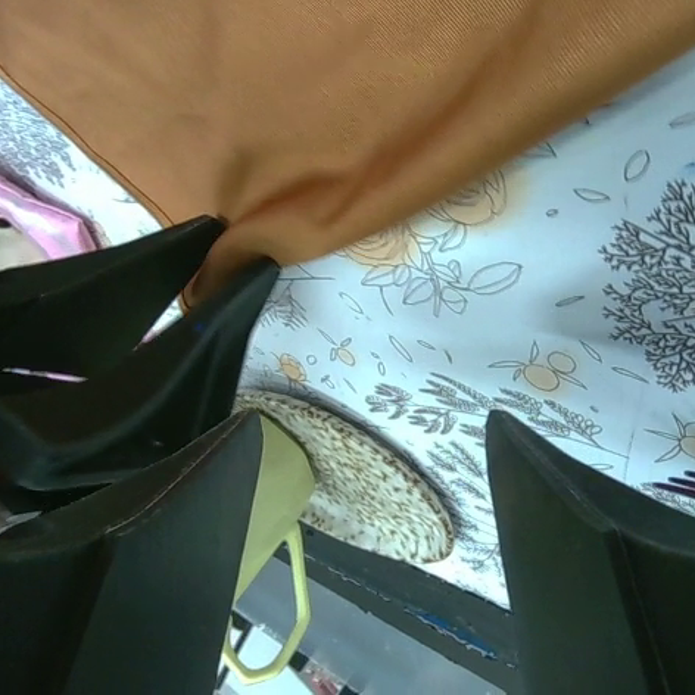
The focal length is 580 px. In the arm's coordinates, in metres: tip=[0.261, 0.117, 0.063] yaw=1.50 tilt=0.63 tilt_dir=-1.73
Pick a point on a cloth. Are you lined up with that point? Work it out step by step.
Cloth: at (307, 114)
Spot straight below the gripper: (474, 309)
Offset right in the picture ≈ -0.061 m
Offset up in the picture ≈ 0.046 m
Picture right, in the arm's axes = (cos(yaw), sin(yaw)) = (cos(1.50), sin(1.50)) = (0.071, 0.997)
Picture up, in the arm's axes = (-sin(yaw), cos(yaw)) = (-0.997, 0.071)
Move = offset right × picture right + offset up × picture up = -0.061 × (0.071, 0.997) + 0.046 × (-0.997, 0.071) = (-0.050, -0.058) m
Target = tip + move = (0.261, 0.117) + (-0.050, -0.058) = (0.211, 0.059) m
Length of the move = √((-0.050)² + (-0.058)²) = 0.077 m
Lined up (within 0.02 m)? 0.077 ≥ 0.02, so no
